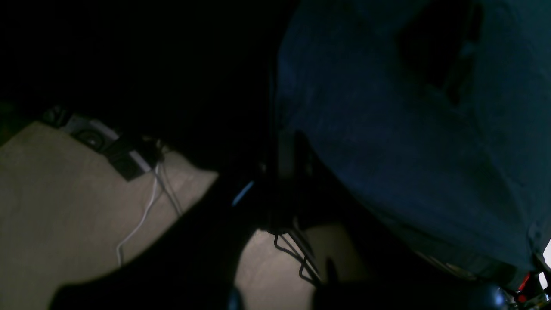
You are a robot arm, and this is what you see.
From where the picture was taken, pixel (x=93, y=194) is about 0.576 metres away.
Pixel (x=90, y=190) has a depth from the camera of 0.571 metres.
In this image, the depth of pixel (x=85, y=196) is roughly 0.571 metres.
The 3D distance between pixel (x=93, y=194) and pixel (x=90, y=190) comes to 0.012 metres.
